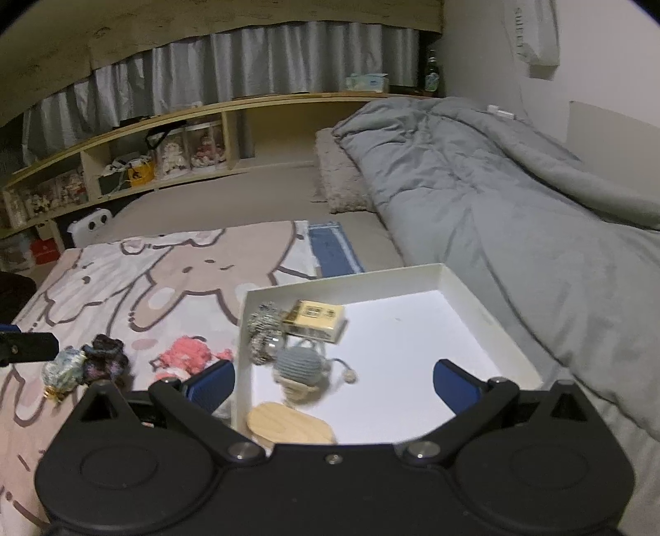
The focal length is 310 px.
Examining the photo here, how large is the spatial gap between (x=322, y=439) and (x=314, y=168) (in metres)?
1.06

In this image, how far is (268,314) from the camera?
411 millimetres

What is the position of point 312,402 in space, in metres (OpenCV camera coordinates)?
(-0.027, 0.129, 0.326)

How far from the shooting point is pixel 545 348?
297 mm

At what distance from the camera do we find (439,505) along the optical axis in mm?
40

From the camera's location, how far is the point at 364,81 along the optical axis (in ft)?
3.55

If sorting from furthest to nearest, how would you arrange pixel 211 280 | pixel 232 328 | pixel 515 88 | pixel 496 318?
1. pixel 515 88
2. pixel 211 280
3. pixel 232 328
4. pixel 496 318

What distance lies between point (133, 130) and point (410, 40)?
1336 millimetres

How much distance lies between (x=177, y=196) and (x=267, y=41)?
2.791ft

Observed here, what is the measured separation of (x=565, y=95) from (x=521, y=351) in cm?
85.9

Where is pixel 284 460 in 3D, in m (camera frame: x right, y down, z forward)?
(-0.010, 0.034, 0.053)

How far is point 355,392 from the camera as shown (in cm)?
33.7

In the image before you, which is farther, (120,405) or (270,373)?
(270,373)

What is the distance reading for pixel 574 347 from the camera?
0.823 feet

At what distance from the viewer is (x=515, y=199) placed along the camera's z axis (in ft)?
1.57

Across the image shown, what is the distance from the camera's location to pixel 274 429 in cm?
27.4

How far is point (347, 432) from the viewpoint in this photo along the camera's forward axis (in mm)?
293

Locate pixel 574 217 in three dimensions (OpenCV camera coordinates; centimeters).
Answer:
(40.7, -11.8, 40.0)

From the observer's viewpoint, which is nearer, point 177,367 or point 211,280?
point 177,367

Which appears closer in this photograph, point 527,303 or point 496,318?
point 527,303

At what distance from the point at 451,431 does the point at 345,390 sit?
0.959 ft

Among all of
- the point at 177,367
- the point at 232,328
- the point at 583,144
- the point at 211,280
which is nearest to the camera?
the point at 177,367

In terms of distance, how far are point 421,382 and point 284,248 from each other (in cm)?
38.7
